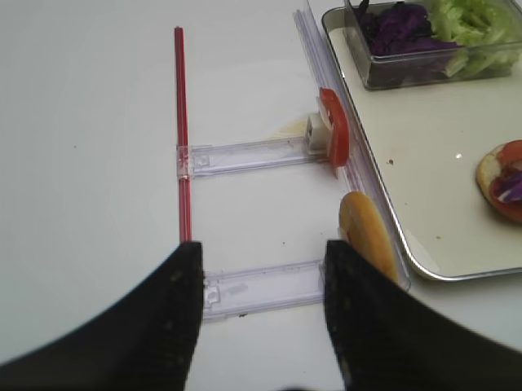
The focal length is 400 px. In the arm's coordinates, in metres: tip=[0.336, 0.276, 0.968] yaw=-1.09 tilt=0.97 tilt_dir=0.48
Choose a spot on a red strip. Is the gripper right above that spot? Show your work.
Red strip: pixel (183, 182)
Going straight down, the gripper lands at: (261, 376)
Gap right in the image ≈ -0.074 m
Gap up in the image ≈ 0.173 m
Image right, in the arm's axes = (cos(yaw), sin(yaw)) = (cos(-1.09), sin(-1.09)) = (0.462, -0.887)
Image up, in the arm's axes = (-sin(yaw), cos(yaw)) = (0.887, 0.462)
Move = gap right * image right + gap up * image up = -0.074 * (0.462, -0.887) + 0.173 * (0.887, 0.462) = (0.119, 0.146) m
Goal = tip + move = (0.336, 0.276) + (0.119, 0.146) = (0.455, 0.422) m
Length of the move = sqrt(0.119^2 + 0.146^2) = 0.188 m
Lined up (within 0.02 m)? 0.188 >= 0.02, so no
